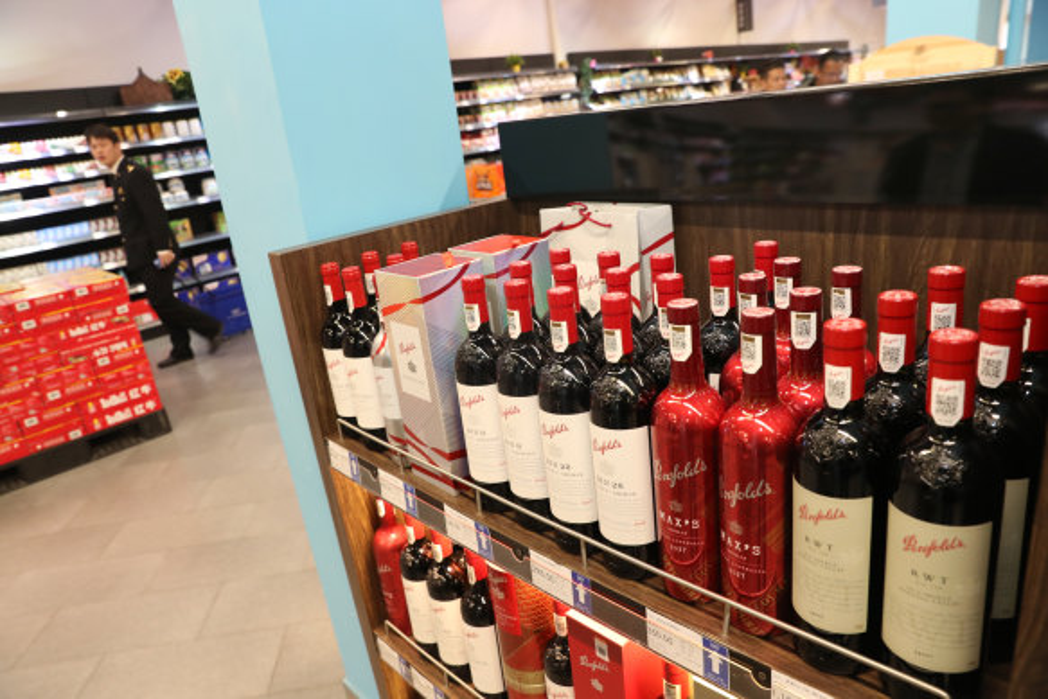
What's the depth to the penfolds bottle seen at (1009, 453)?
83.5 centimeters
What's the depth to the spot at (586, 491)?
109.4 centimeters
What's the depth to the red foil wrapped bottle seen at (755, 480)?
91.6 centimeters
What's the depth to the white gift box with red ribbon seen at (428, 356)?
125.4 centimeters
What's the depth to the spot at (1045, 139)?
96.1 centimeters
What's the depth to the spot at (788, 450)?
90.5 centimeters
